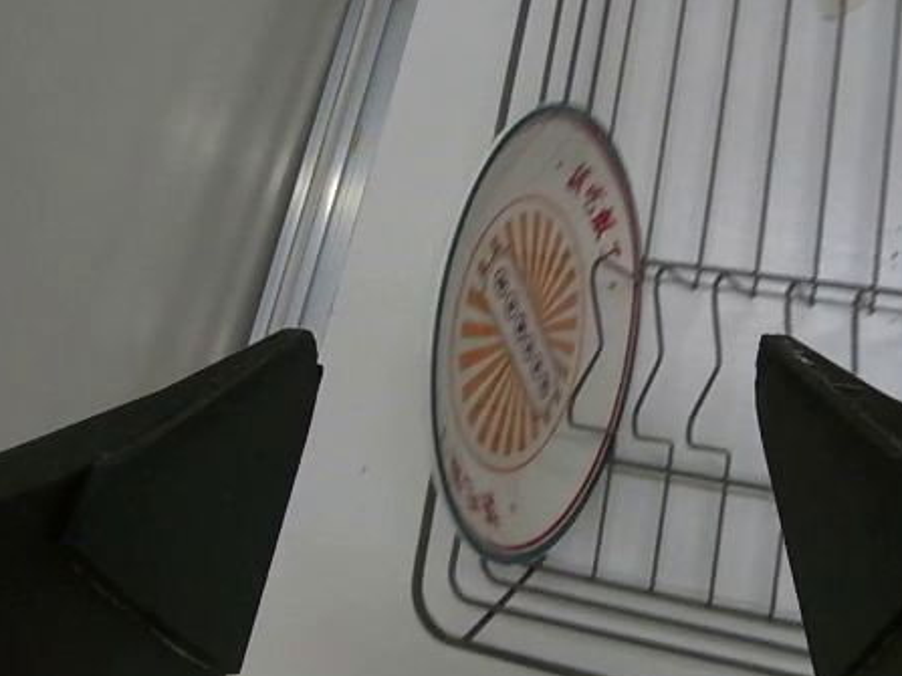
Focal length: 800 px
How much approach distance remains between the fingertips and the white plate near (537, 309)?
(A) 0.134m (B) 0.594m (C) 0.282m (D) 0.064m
A

